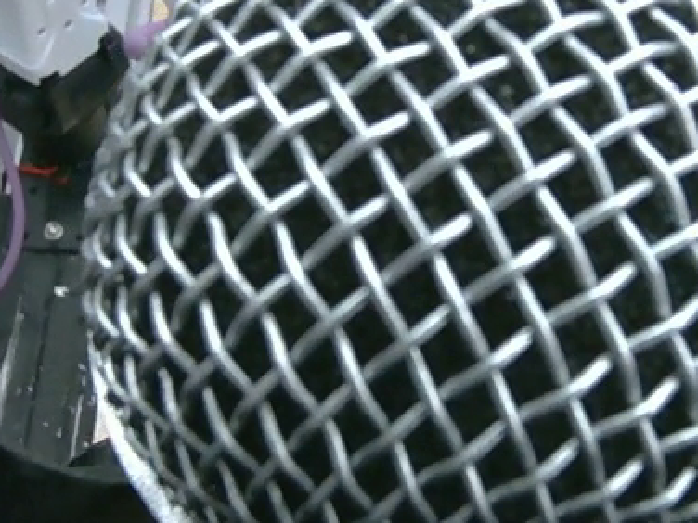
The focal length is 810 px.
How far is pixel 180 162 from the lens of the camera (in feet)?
0.205

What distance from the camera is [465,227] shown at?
55 mm

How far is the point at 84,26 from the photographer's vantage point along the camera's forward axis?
1.812 feet

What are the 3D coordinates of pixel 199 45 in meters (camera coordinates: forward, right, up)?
(0.065, -0.012, 0.017)

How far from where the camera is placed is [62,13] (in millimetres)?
529

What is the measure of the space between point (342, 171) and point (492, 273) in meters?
0.013

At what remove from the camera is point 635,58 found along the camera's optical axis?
57mm

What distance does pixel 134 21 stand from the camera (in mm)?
769

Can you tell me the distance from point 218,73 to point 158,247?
0.014 metres

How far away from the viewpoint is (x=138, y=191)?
65mm

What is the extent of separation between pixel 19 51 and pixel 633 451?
0.554m

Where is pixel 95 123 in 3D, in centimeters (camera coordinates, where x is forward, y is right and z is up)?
(63.9, -18.9, 10.6)

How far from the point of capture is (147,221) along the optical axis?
6.5cm

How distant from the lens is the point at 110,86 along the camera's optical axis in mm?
607

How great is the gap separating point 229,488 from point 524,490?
0.022 metres

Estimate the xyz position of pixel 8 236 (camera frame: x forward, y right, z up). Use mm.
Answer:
(663, -258, 21)
